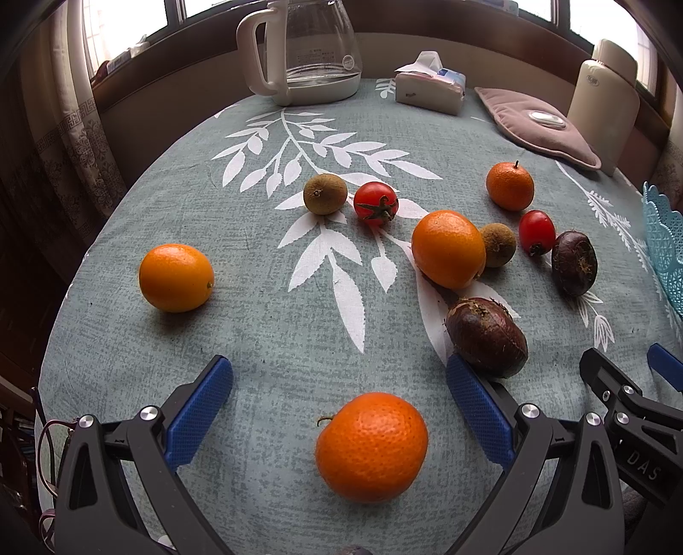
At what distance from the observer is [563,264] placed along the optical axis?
0.110 metres

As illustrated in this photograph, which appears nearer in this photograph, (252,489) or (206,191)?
(252,489)

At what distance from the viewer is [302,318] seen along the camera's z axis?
123mm

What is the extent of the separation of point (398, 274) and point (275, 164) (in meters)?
0.143

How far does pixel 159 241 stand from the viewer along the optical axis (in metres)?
0.158

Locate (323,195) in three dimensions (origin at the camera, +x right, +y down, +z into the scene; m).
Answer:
(-0.009, -0.052, 0.151)

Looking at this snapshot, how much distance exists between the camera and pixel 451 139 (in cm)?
21.8

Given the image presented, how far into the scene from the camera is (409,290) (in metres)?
0.129

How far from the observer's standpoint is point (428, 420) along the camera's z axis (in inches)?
3.63

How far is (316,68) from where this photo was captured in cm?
28.9

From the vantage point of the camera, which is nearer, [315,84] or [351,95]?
[315,84]

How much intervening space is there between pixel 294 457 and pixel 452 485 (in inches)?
2.53

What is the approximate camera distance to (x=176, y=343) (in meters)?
0.115

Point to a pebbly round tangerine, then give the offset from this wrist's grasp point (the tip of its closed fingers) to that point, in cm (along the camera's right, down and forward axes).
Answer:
[372,447], offset (0.9, 0.9, -7.1)

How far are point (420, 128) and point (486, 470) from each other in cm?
28.4

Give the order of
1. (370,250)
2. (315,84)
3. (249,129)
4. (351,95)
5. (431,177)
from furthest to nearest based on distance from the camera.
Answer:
(351,95) > (315,84) > (249,129) > (431,177) > (370,250)

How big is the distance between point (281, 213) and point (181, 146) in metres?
0.196

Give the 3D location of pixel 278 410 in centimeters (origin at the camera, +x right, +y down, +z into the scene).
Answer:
(-2.5, 5.3, 9.7)
